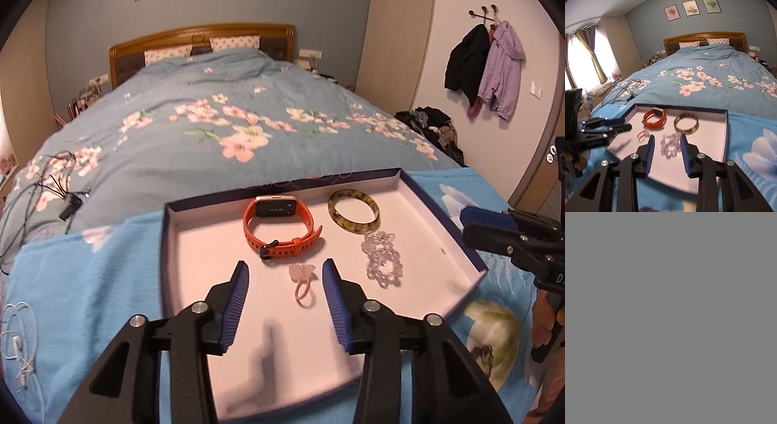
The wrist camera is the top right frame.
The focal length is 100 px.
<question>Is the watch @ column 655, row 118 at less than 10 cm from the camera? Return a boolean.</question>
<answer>False</answer>
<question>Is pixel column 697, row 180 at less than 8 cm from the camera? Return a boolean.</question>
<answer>False</answer>
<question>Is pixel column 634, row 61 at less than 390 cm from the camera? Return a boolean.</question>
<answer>True</answer>
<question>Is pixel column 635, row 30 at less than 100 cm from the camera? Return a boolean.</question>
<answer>False</answer>
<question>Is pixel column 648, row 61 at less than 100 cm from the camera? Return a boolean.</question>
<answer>False</answer>
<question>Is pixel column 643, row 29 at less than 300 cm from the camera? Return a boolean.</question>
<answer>True</answer>
